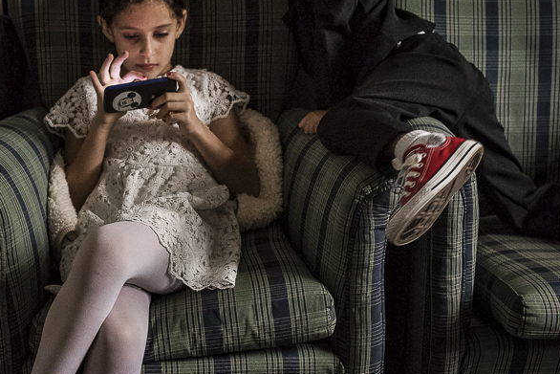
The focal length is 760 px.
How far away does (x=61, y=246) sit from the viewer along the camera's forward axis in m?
1.48

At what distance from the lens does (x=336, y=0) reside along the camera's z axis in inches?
67.5

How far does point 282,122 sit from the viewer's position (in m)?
1.87

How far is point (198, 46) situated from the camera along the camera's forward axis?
1875mm

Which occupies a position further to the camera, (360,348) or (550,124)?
(550,124)

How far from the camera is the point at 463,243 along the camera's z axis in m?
1.44

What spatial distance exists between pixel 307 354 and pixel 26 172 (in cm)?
64

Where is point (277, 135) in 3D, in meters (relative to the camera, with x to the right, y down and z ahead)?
(-0.01, -0.12, 1.75)

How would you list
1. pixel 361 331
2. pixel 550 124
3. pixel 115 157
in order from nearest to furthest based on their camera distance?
pixel 361 331
pixel 115 157
pixel 550 124

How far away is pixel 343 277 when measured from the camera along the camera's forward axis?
1377mm

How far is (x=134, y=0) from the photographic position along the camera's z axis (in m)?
1.60

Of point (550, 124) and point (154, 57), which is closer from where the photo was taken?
point (154, 57)

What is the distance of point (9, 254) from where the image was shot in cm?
127

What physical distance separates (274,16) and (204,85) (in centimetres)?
29

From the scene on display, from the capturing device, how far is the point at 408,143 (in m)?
1.31

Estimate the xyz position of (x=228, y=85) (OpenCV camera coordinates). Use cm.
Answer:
(-12, -24, 180)

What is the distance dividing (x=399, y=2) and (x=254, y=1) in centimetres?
35

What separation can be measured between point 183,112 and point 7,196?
16.7 inches

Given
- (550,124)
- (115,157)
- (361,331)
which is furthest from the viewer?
(550,124)

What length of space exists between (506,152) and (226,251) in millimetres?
723

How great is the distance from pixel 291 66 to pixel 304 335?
0.82m

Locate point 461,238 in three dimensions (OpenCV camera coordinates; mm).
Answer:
(327, 96, 1433)

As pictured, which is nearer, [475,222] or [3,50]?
[475,222]
